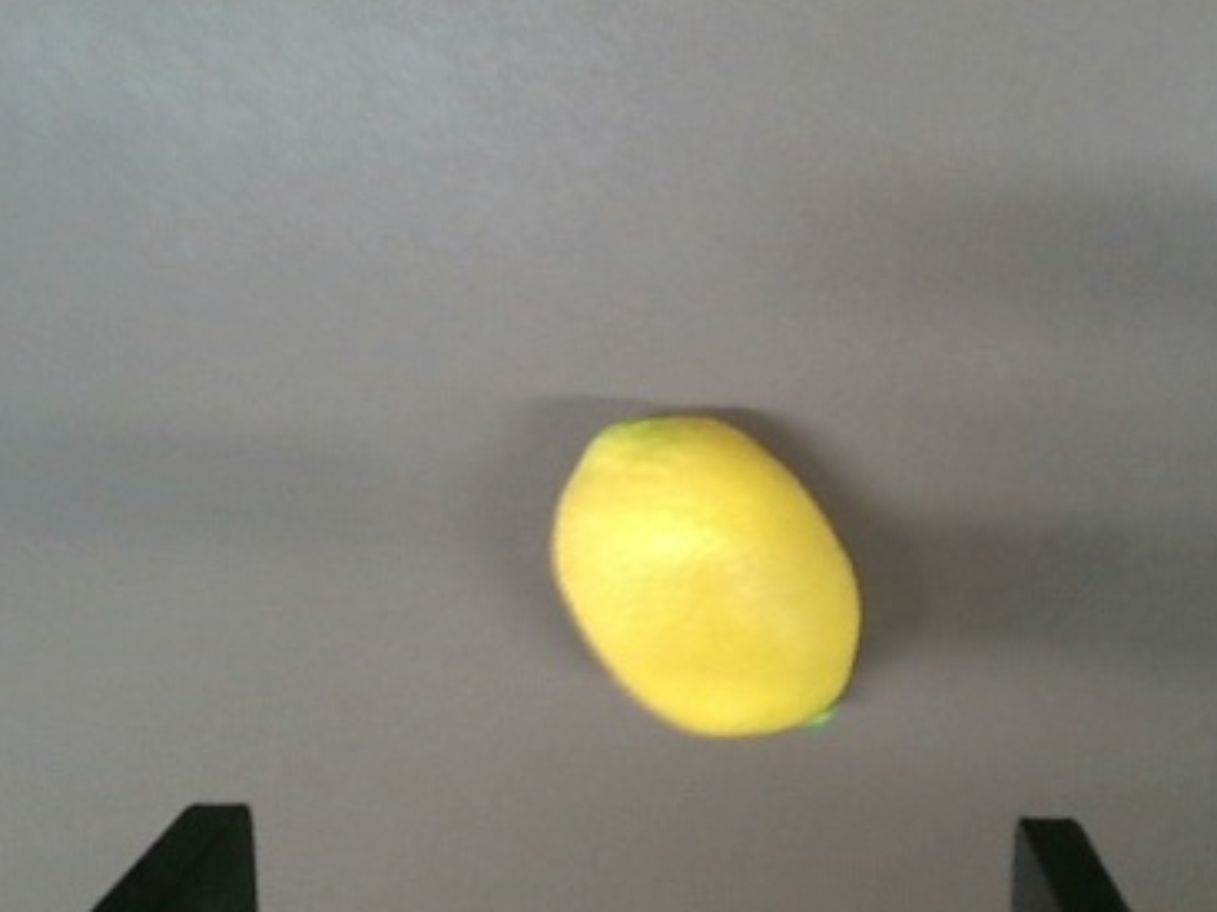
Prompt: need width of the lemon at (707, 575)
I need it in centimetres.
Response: 8.7 cm

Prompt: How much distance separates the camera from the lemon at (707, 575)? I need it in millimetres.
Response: 294 mm

